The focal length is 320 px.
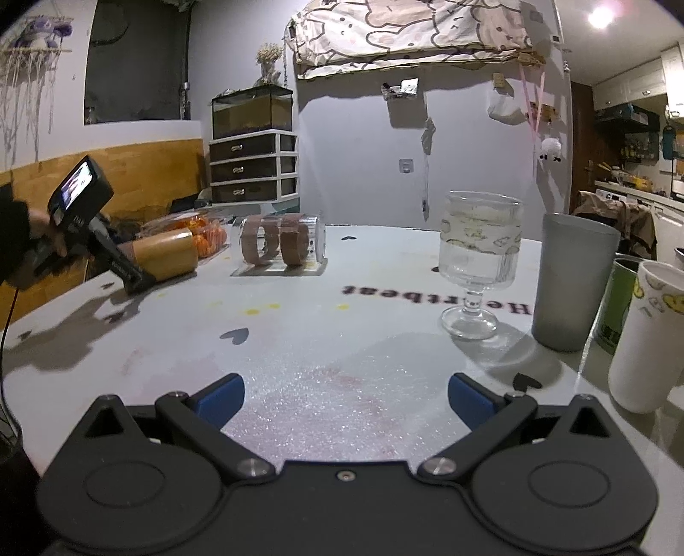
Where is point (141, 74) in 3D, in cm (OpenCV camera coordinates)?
(-96.0, -102.7, 96.1)

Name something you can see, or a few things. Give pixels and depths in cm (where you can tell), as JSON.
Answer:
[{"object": "grey tumbler", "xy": [573, 282], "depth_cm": 21.2}, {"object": "white paper cup", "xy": [646, 338]}, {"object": "stemmed glass", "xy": [479, 260]}, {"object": "green cup", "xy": [618, 299], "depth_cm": 20.9}]

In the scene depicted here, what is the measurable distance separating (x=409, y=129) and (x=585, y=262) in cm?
108.5

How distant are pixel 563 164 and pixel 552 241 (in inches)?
42.12

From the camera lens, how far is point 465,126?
1016 millimetres

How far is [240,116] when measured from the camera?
3.585ft

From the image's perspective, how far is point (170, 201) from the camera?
1.24 metres

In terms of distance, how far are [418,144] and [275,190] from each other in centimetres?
57.7

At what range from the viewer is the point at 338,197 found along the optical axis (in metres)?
1.29

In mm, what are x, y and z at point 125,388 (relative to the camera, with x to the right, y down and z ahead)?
(-182, 75, 204)

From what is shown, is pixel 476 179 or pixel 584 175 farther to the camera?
pixel 584 175

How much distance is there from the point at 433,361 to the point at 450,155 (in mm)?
1076

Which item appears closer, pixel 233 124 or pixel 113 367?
pixel 113 367

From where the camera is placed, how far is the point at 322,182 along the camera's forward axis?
4.219ft

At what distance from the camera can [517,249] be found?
0.23 m

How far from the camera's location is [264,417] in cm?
19.0

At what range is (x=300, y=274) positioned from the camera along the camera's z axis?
0.43 m
